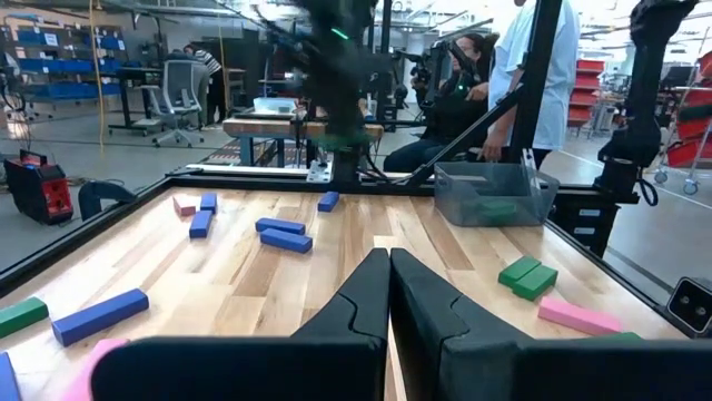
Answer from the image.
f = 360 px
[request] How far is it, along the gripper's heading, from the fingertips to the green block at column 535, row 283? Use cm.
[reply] 28.3 centimetres
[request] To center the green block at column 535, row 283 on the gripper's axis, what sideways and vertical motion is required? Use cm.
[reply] right 20.6 centimetres and down 18.6 centimetres
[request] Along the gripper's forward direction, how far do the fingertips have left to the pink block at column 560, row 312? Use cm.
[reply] 22.7 centimetres
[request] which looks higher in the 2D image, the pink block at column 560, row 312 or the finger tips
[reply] the finger tips
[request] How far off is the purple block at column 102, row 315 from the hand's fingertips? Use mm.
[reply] 357 millimetres
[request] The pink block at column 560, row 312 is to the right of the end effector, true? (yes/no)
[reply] yes
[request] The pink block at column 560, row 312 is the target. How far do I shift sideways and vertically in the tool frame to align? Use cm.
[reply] right 20.6 centimetres and down 18.6 centimetres
